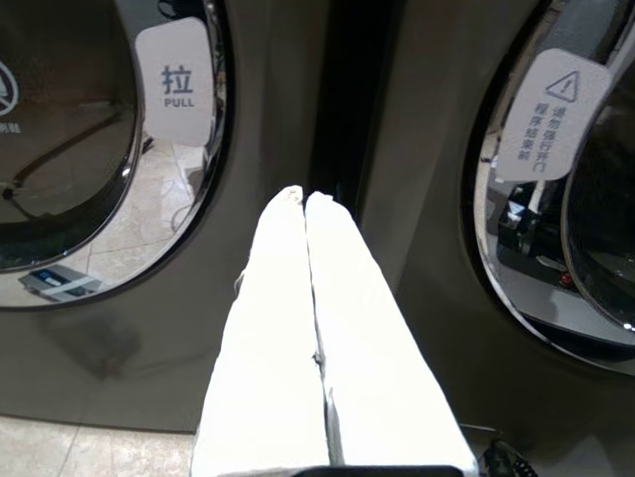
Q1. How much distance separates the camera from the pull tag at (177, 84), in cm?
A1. 37.4 cm.

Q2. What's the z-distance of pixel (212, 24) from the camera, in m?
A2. 0.351 m.

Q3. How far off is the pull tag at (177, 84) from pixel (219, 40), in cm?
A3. 4.5 cm.

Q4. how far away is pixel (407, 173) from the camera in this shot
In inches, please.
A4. 17.0 in.

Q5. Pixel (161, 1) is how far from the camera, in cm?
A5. 33.6 cm.

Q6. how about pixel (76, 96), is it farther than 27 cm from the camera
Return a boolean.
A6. True

